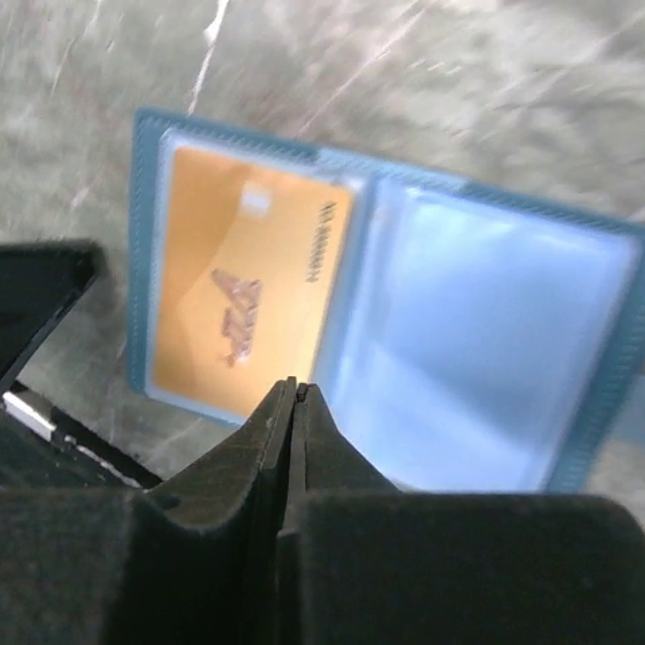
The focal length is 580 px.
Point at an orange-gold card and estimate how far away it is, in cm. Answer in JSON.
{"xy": [258, 218], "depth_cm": 17.1}
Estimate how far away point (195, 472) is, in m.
0.087
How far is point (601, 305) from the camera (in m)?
0.150
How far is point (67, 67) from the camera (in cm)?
19.4
